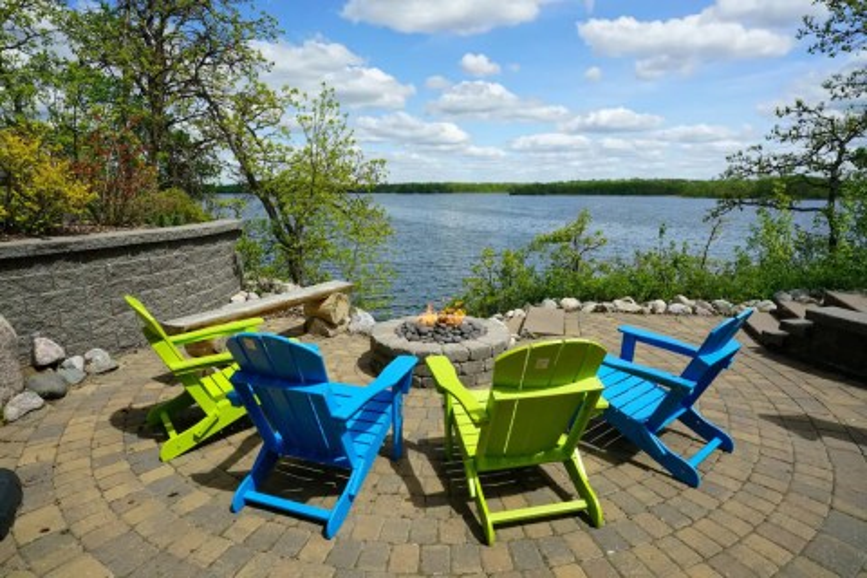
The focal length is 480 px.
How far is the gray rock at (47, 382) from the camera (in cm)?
416.0
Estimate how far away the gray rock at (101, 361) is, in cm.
485.5
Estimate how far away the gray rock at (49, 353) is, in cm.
460.2
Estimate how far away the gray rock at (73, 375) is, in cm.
452.1
